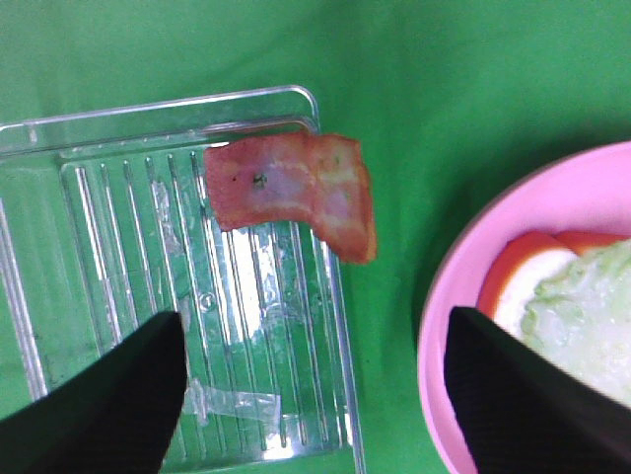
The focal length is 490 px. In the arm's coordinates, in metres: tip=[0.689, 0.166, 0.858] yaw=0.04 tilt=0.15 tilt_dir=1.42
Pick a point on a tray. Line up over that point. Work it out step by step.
Tray: at (112, 239)
Where the gripper would land: (301, 225)
Offset right in the picture ≈ -0.094 m
Offset up in the picture ≈ -0.008 m
Picture right, in the arm's axes = (cos(yaw), sin(yaw)) = (cos(0.04), sin(0.04)) = (0.999, 0.040)
Picture up, in the arm's axes = (-sin(yaw), cos(yaw)) = (-0.040, 0.999)
Move = offset right × picture right + offset up × picture up = -0.094 × (0.999, 0.040) + (-0.008) × (-0.040, 0.999) = (-0.094, -0.012) m
New position = tip + move = (0.689, 0.166) + (-0.094, -0.012) = (0.595, 0.154) m
Distance to move = √((-0.094)² + (-0.012)²) = 0.095 m
Already lined up (within 0.02 m)? 0.095 ≥ 0.02, so no
